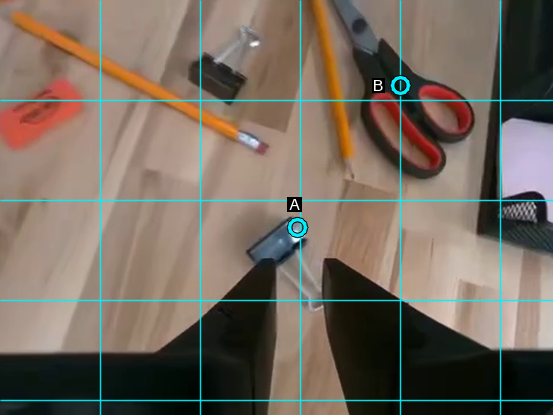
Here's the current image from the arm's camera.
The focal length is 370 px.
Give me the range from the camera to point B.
approx. 25.5 centimeters
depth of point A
approx. 22.6 centimeters
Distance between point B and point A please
approx. 12.2 centimeters
